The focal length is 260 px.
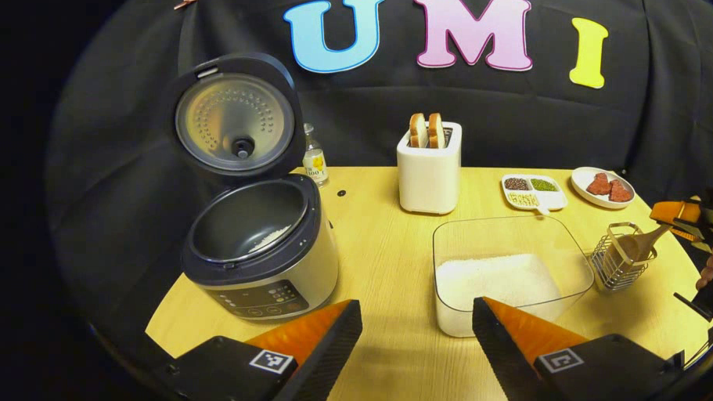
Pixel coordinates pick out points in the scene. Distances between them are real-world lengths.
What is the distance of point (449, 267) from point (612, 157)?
85.2cm

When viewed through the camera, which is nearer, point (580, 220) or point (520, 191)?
point (580, 220)

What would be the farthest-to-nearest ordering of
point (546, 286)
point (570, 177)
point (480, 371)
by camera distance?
1. point (570, 177)
2. point (546, 286)
3. point (480, 371)

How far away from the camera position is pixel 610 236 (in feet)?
0.741

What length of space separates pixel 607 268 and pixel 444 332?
30.1 centimetres

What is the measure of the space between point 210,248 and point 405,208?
414mm

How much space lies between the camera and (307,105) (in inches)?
30.22

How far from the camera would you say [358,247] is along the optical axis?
0.484m

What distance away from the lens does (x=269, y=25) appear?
622 millimetres

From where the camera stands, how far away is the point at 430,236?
0.480 meters

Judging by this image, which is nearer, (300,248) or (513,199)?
(300,248)

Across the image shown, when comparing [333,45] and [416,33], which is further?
[333,45]

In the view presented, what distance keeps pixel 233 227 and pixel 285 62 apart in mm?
629

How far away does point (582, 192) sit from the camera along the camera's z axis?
446 millimetres

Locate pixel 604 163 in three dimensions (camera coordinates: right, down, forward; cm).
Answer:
(89.7, -15.1, 57.2)

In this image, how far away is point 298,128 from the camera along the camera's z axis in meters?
0.383

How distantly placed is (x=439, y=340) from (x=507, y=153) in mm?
682

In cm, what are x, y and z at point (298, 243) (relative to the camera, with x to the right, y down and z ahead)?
(-7.3, 6.0, 30.1)

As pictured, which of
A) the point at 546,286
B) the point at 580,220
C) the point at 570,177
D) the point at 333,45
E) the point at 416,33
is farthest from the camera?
the point at 333,45

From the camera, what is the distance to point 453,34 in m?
0.529

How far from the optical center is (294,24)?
0.611 m

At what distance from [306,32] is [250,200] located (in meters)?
0.622

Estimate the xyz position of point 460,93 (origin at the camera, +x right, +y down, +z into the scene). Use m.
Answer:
(0.294, -0.362, 0.632)
